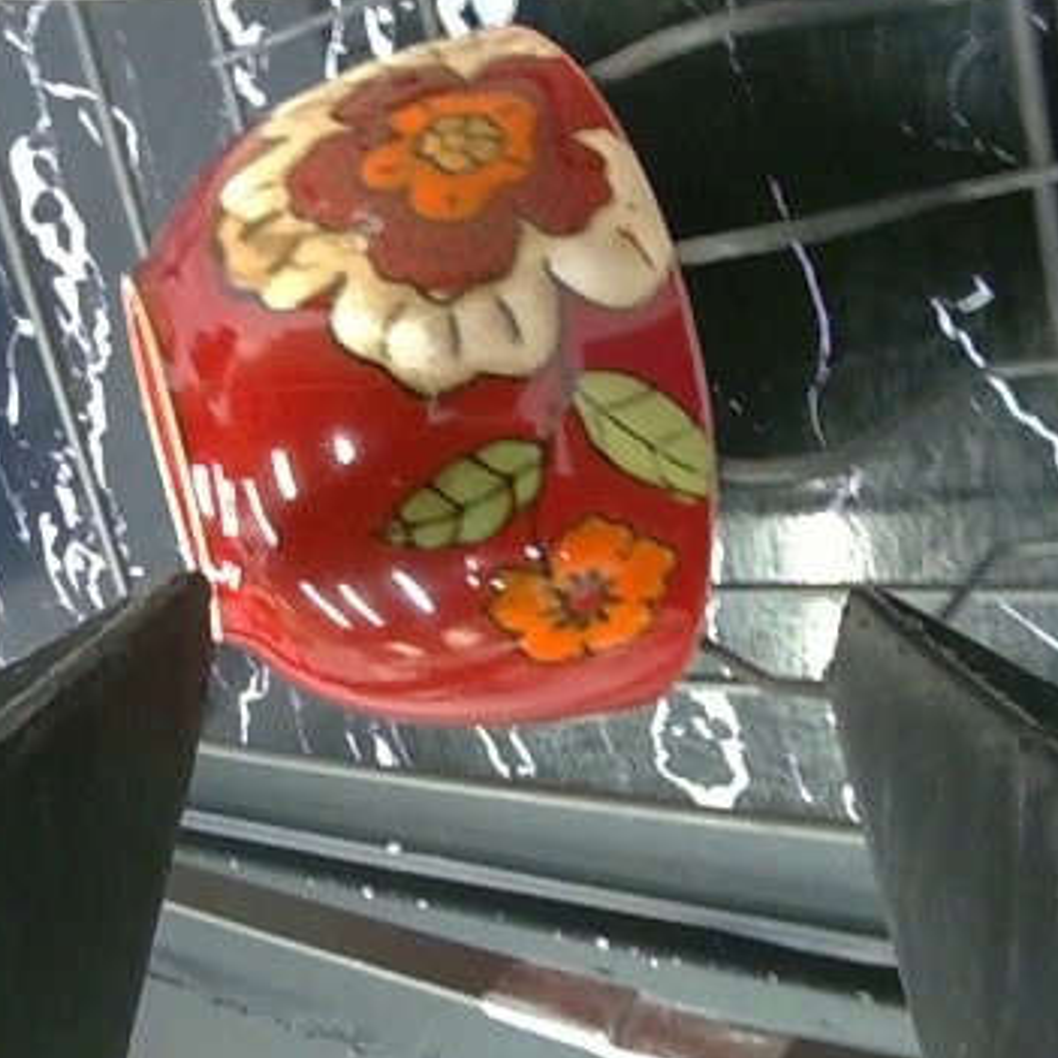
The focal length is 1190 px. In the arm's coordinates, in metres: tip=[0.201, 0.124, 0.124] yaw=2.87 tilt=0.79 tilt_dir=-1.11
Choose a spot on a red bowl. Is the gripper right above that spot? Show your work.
Red bowl: at (423, 381)
Spot straight below the gripper: (544, 585)
Offset right in the image: about -0.013 m
Offset up in the image: about 0.028 m
Image right, in the arm's axes = (cos(yaw), sin(yaw)) = (cos(2.87), sin(2.87)) = (-0.963, 0.268)
Image up, in the arm's axes = (-sin(yaw), cos(yaw)) = (-0.268, -0.963)
Move = offset right * image right + offset up * image up = -0.013 * (-0.963, 0.268) + 0.028 * (-0.268, -0.963) = (0.005, -0.030) m
New position = tip + move = (0.201, 0.124) + (0.005, -0.030) = (0.206, 0.094) m
Length of the move = sqrt(0.005^2 + (-0.030)^2) = 0.030 m
Lined up (within 0.02 m)? 0.030 >= 0.02, so no
